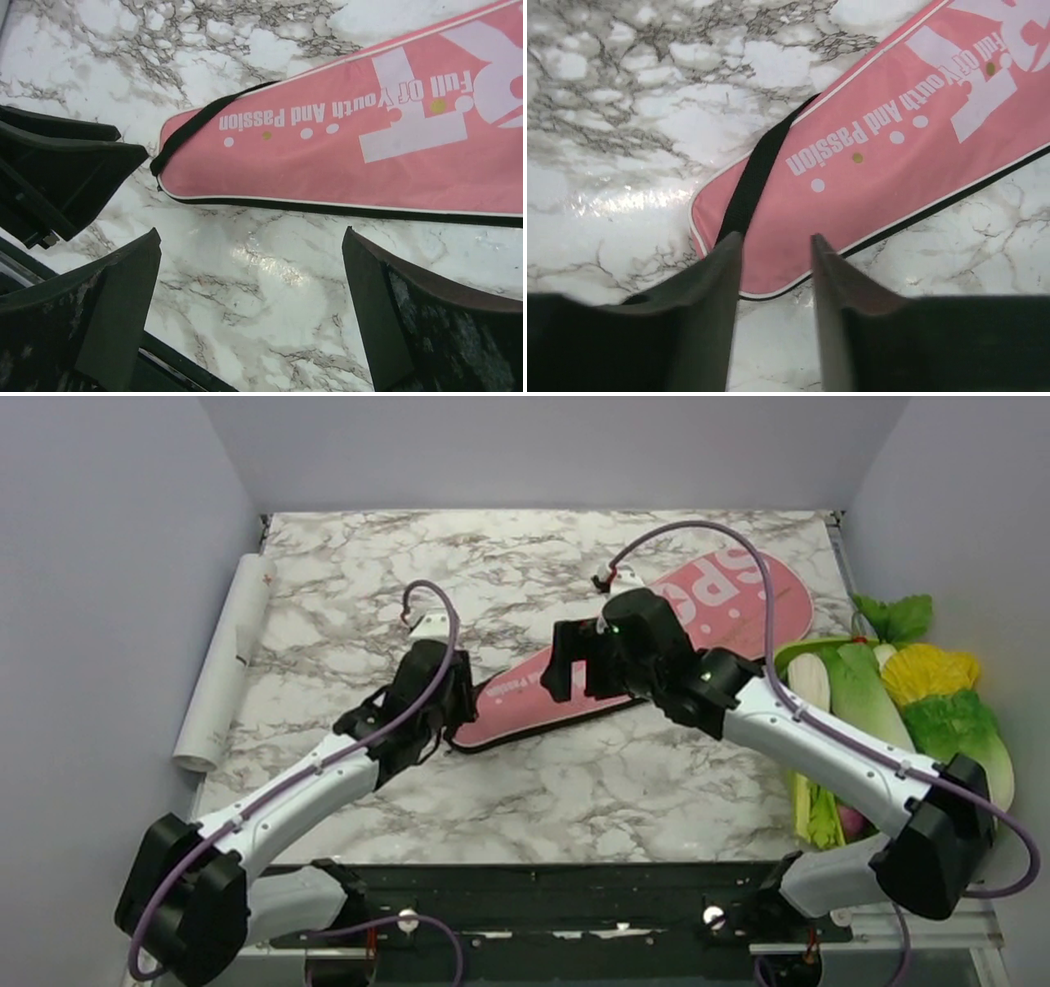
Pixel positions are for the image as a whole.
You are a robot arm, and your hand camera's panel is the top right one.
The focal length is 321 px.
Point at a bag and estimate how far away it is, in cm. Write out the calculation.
Location: (895, 163)
Edge pixels: (851, 68), (928, 207)
Apparent span = sqrt((928 - 851)^2 + (207 - 68)^2) = 159 px
True span: about 13.5 cm
Depth = focal length * true span / apparent span = 321 * 13.5 / 159 = 27.3 cm
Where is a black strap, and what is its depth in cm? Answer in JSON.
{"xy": [751, 184], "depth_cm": 23.0}
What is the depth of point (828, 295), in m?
0.086
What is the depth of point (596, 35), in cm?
24.2
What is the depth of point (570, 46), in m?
0.237
